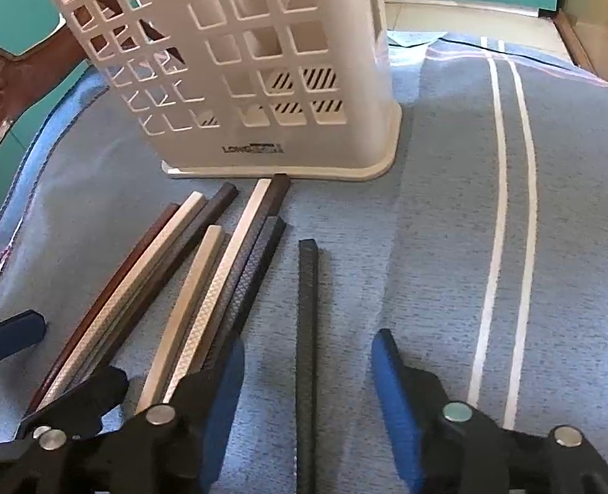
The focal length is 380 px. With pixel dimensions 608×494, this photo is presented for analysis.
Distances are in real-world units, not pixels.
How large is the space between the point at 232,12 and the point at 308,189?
8.6cm

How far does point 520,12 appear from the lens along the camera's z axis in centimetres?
104.2

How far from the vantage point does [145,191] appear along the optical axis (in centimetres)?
20.5

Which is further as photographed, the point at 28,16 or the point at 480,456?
the point at 28,16

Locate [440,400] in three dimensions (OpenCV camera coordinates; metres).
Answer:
(0.033, 0.038, 0.084)

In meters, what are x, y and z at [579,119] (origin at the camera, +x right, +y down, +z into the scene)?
(0.138, -0.064, 0.147)

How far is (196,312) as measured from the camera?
15.3 centimetres

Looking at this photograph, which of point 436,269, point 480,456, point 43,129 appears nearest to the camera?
point 480,456

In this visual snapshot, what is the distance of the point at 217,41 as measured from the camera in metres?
0.127

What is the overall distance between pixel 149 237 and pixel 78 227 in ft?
0.205

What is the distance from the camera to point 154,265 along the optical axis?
17.4cm

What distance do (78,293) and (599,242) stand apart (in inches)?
9.48

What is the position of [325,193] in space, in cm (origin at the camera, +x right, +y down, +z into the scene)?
(1.0, -2.4, 17.0)

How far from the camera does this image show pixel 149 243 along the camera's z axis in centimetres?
17.8

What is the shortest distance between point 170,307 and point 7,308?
0.406ft

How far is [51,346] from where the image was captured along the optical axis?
0.524 feet

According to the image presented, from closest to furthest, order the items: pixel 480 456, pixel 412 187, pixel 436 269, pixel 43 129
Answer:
1. pixel 480 456
2. pixel 436 269
3. pixel 412 187
4. pixel 43 129

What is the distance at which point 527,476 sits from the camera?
5.9cm

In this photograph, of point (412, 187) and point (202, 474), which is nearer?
point (202, 474)

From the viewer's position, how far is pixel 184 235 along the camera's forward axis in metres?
0.175

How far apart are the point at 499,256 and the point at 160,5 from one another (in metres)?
0.158

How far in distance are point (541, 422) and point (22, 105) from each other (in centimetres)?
32.9

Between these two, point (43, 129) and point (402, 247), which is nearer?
point (402, 247)
